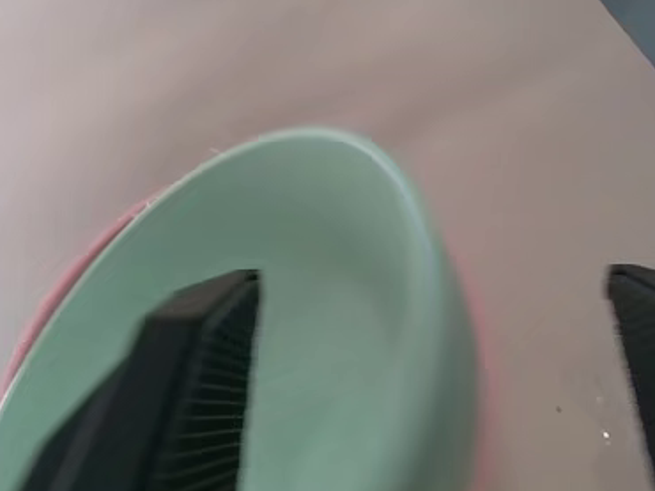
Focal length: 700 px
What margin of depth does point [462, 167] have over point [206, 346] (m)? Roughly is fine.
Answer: 0.14
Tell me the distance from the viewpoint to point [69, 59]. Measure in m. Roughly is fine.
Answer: 0.34
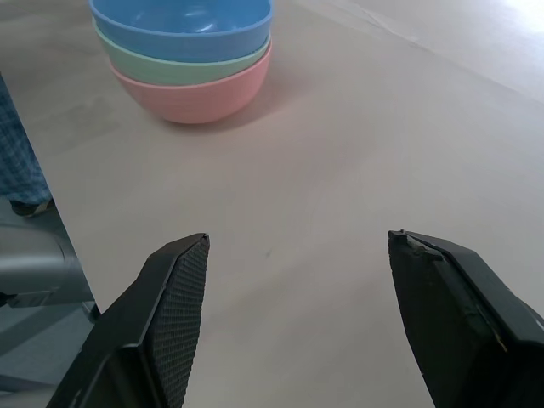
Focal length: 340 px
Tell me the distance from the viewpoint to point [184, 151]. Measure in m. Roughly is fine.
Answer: 0.27
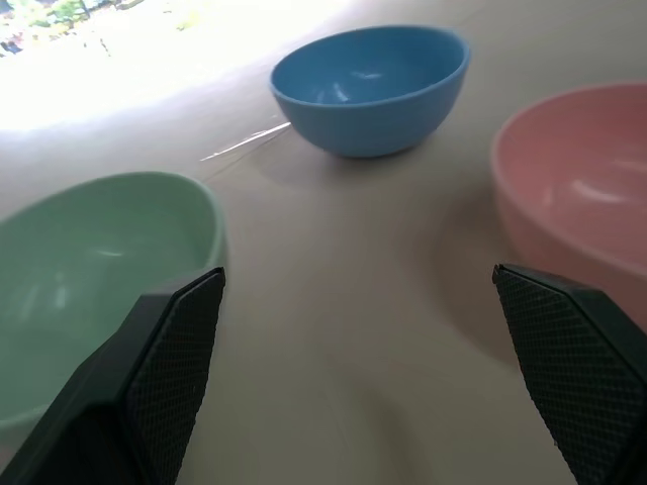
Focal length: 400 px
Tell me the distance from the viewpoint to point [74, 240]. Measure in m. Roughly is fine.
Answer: 0.22
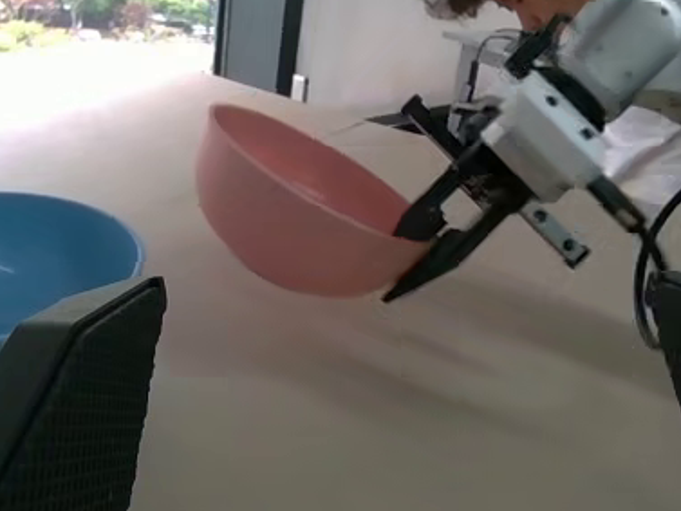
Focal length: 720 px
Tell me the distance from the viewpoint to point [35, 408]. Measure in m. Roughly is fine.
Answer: 0.07
